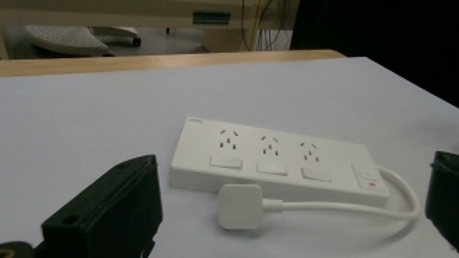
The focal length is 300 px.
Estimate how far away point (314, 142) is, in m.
0.343
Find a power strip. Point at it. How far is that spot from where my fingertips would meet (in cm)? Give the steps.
Where the fingertips would meet: pixel (288, 168), depth ≈ 11.4 cm
Power strip: pixel (304, 167), depth ≈ 30.1 cm
Ahead = object depth - fingertip depth = 30.1 - 11.4 = 18.7 cm
Right of the fingertips ≈ 3.2 cm
Down from the fingertips ≈ 1.1 cm
Straight-line distance = √(ahead² + right² + down²) = √(18.7² + 3.2² + 1.1²) = 19.0 cm
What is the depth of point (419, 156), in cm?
41.8
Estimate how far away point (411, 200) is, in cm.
32.2
